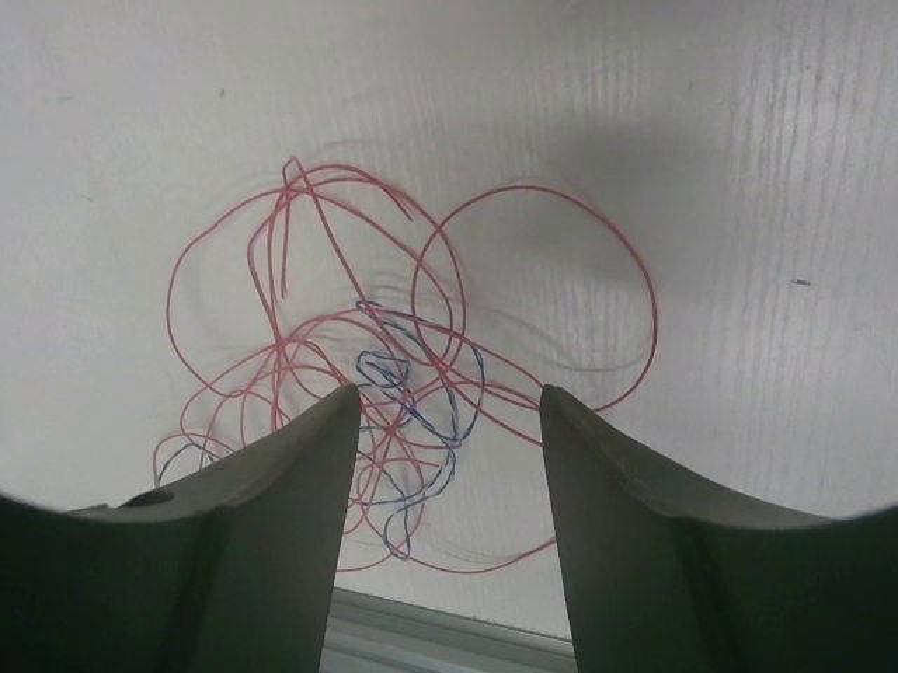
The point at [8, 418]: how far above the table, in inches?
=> around 0 inches
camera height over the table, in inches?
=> around 7 inches
